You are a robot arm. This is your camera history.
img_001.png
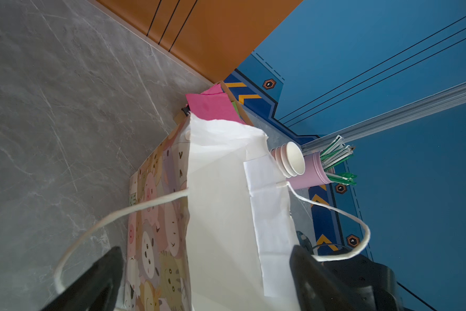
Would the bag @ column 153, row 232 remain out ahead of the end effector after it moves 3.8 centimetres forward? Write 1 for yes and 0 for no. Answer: 1
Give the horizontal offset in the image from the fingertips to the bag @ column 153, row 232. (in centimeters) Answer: Left 6 centimetres
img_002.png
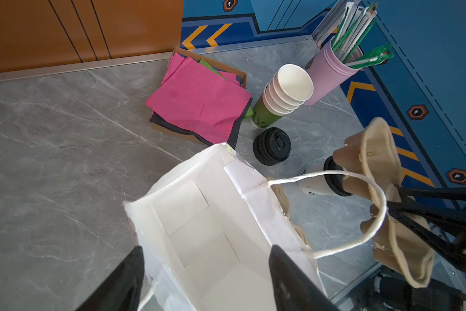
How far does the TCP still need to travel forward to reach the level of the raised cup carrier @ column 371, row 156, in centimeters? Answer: 17 centimetres
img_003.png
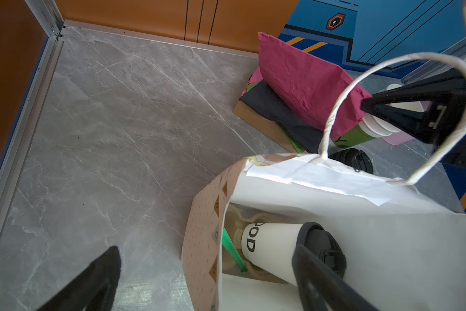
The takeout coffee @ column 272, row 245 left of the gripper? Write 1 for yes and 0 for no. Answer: 0
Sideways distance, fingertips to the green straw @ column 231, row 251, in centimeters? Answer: Right 4 centimetres
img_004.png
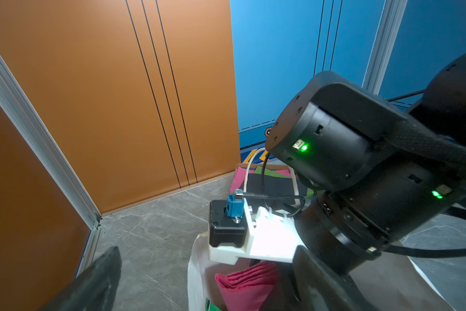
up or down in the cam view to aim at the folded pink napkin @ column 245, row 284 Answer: Down
